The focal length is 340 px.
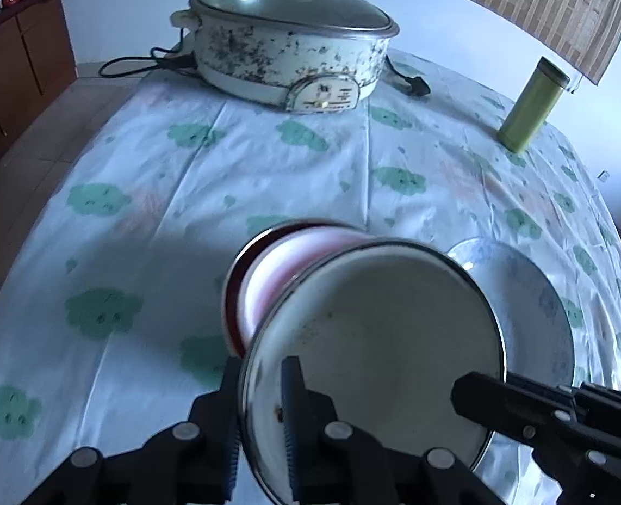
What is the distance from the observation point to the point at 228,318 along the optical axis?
0.18 meters

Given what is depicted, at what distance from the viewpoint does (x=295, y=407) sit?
0.09 m

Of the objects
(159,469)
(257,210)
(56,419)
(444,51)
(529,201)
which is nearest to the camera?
(159,469)

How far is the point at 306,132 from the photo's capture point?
0.38 m

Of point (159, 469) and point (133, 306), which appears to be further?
point (133, 306)

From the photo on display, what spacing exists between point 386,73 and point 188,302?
20.65 inches

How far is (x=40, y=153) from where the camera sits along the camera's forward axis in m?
1.28

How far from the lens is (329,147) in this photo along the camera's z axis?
1.211ft

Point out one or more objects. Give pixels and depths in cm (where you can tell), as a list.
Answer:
- white enamel bowl (376, 341): 14.3 cm
- glass lid (291, 4)
- green tumbler (532, 104)

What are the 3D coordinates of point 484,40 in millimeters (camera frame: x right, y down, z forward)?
(989, -1162, 1361)

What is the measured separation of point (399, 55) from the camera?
0.62 m

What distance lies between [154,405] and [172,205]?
0.573 feet

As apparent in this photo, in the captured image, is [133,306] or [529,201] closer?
[133,306]

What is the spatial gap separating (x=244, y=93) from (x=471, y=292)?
359 mm

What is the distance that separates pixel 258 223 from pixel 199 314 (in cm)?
9.7

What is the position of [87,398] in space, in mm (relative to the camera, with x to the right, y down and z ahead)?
(-156, 101, 179)

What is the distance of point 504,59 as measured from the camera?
4.640ft

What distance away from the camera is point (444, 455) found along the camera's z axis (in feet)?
0.22
